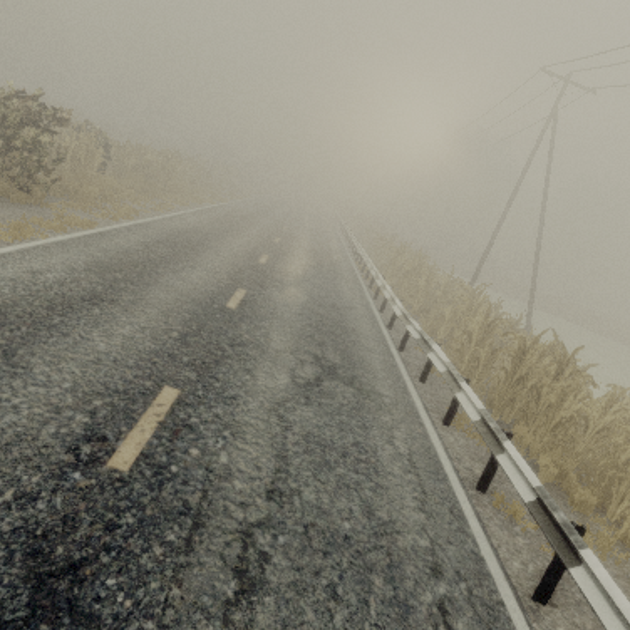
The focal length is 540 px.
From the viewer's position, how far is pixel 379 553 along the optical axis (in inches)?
181

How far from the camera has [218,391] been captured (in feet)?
21.3

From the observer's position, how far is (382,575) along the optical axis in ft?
14.3

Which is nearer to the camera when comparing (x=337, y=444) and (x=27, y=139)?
(x=337, y=444)

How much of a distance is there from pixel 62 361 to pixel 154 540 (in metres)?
2.81

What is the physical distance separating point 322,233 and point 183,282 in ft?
78.8

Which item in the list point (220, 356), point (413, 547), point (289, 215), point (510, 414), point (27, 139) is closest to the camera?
point (413, 547)

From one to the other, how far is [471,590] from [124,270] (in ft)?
26.3

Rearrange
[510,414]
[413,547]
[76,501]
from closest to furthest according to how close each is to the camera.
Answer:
[76,501] → [413,547] → [510,414]

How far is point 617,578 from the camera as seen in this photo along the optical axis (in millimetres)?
6068

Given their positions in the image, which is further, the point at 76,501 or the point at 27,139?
the point at 27,139

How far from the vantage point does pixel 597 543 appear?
6.69 meters

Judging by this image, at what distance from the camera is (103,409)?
5229 millimetres

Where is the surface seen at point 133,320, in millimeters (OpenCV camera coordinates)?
(-2520, 92, 7755)

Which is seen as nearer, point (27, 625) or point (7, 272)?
point (27, 625)

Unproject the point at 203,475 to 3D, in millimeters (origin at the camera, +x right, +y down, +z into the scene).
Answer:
(-957, 1409, 4766)

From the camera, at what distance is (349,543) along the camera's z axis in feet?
15.0

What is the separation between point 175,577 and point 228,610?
1.38 feet

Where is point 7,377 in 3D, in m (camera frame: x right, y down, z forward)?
(-2.84, 0.59, 5.22)

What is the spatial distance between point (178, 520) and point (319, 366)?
16.1 feet

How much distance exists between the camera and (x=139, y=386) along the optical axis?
5.93 meters

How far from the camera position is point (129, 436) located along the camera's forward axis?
494 cm
